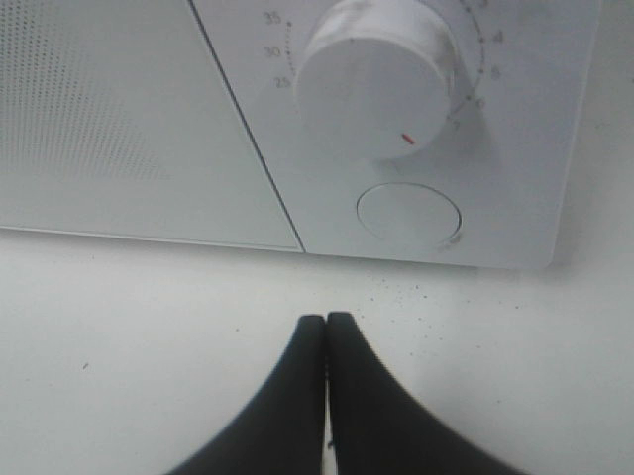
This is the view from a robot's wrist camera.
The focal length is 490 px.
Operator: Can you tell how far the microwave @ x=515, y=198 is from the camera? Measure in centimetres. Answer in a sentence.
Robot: Looking through the camera, the microwave @ x=515, y=198 is about 14.2 centimetres away.
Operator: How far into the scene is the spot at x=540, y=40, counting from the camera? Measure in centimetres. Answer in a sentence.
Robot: Along the camera's viewing axis, the spot at x=540, y=40 is 10.5 centimetres out.
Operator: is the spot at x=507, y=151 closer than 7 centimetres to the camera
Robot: No
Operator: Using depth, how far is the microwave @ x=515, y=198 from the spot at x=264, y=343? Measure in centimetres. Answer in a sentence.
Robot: The actual distance between the microwave @ x=515, y=198 and the spot at x=264, y=343 is close to 10.7 centimetres.
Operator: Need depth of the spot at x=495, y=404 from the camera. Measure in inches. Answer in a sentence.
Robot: Along the camera's viewing axis, the spot at x=495, y=404 is 6.3 inches out.
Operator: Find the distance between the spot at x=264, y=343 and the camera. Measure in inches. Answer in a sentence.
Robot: Along the camera's viewing axis, the spot at x=264, y=343 is 7.6 inches out.
